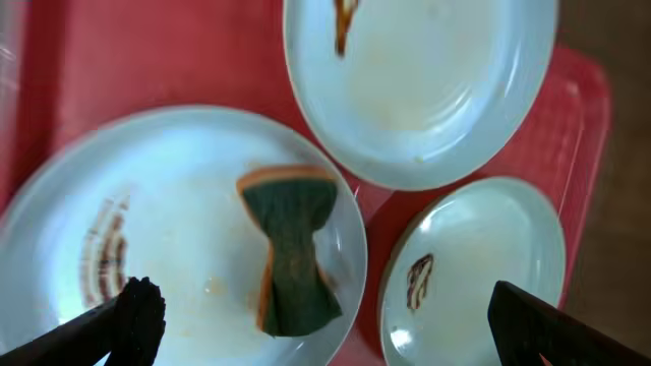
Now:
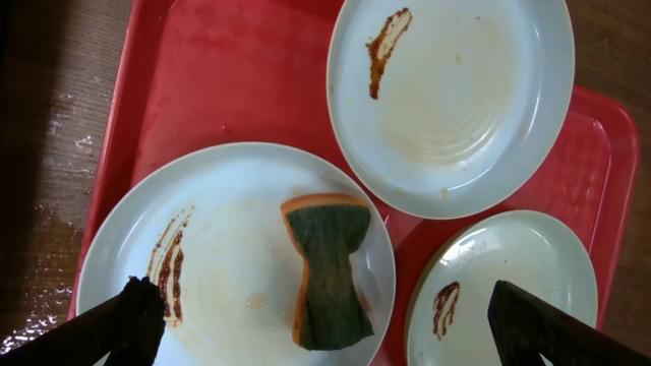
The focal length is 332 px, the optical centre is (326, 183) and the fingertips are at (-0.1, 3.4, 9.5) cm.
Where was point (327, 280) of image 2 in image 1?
[290, 261]
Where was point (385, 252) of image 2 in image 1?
[354, 227]
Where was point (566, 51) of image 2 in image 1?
out of view
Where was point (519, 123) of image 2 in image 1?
[495, 86]
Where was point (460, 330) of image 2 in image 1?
[434, 304]
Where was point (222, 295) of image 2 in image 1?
[175, 283]
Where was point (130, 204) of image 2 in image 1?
[53, 184]
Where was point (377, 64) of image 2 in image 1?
[343, 15]
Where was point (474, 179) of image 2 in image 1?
[449, 146]
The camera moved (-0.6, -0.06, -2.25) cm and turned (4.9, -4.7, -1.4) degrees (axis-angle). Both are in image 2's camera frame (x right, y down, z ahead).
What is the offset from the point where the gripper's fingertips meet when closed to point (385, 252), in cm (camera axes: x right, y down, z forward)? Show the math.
In image 1: (354, 227)
Lens distortion: small
Without the rotation = (354, 227) rotated by (-4.9, 4.7, 1.4) degrees = (381, 258)
Parallax in y = 258 − 252 = 6 px, too small to triangulate
Depth by eye ≈ 22.2 cm
Right of the camera = (x − centre x) × depth ÷ focal length = (385 − 326) × 22.2 ÷ 332 = 3.9 cm
Down from the camera = (y − centre y) × depth ÷ focal length = (252 − 183) × 22.2 ÷ 332 = 4.6 cm
From the fingertips = (right, down, depth) − fingertips = (3.9, 4.6, 22.2) − (-0.1, 3.4, 9.5) = (4.0, 1.2, 12.7) cm
Between the fingers? no
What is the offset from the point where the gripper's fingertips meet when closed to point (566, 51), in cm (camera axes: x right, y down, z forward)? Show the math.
In image 1: out of view, so can't triangulate
Depth by eye ≈ 22.5 cm
Right of the camera ≈ 16.5 cm
Down from the camera ≈ -9.1 cm
From the fingertips = (right, down, depth) − fingertips = (16.5, -9.1, 22.5) − (-0.1, 3.4, 9.5) = (16.6, -12.5, 13.0) cm
Between the fingers? no
